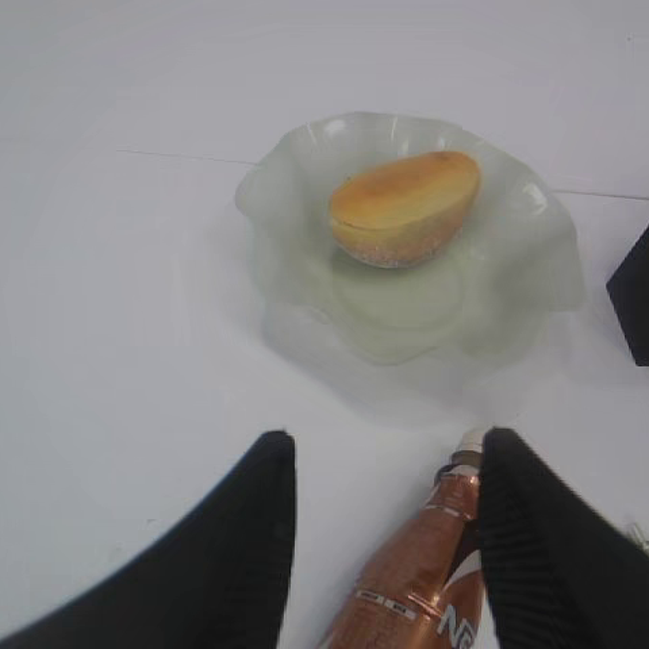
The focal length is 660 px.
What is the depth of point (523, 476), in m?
0.098
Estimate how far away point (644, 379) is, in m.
0.435
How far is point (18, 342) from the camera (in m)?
0.371
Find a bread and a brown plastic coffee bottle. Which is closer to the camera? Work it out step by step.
Bread: at (398, 212), depth ≈ 40.5 cm
Brown plastic coffee bottle: at (417, 598), depth ≈ 26.8 cm
Depths: 26.8 < 40.5
Closer to the camera: brown plastic coffee bottle
